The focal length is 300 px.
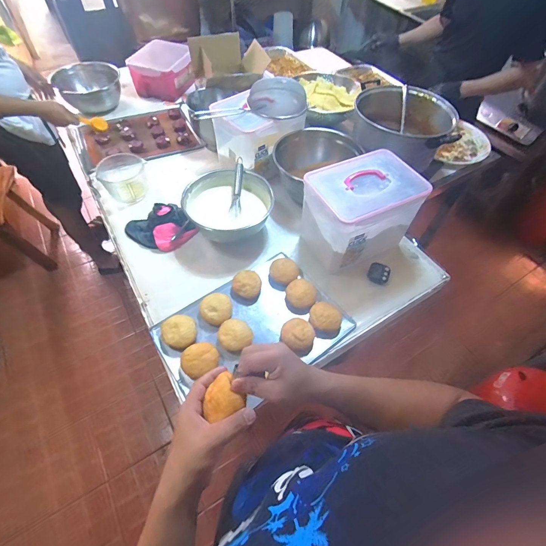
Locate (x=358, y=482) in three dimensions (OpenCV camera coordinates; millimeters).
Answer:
(75, 183, 257)

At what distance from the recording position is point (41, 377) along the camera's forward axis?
4.782ft

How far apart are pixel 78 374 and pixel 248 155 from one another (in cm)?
132.5

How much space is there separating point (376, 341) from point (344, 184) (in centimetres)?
113.0

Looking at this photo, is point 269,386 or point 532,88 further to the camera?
point 532,88

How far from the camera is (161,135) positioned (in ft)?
3.938

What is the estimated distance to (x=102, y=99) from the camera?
124.2 centimetres

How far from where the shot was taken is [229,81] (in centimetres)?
114.3

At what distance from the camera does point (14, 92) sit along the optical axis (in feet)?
3.596

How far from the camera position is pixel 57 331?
5.135 ft

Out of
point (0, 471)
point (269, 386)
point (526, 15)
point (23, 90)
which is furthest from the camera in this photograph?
point (0, 471)

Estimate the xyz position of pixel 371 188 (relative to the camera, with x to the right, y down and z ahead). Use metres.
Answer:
(0.258, -0.221, 0.786)

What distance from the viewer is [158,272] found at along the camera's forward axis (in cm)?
90.5

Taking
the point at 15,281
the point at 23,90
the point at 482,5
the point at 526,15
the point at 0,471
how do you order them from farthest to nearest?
the point at 15,281, the point at 0,471, the point at 23,90, the point at 482,5, the point at 526,15

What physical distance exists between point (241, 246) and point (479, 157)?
2.968 ft

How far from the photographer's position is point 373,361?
65.91 inches

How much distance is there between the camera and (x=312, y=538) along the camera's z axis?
0.230 metres

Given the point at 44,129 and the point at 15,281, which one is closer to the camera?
the point at 44,129

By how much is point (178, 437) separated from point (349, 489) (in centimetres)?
22.2

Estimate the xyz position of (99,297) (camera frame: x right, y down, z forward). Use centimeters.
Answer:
(-97.3, 14.2, 170.3)

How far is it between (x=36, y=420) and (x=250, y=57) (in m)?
1.820

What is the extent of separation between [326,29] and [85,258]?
2.014 metres

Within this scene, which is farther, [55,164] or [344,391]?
[55,164]
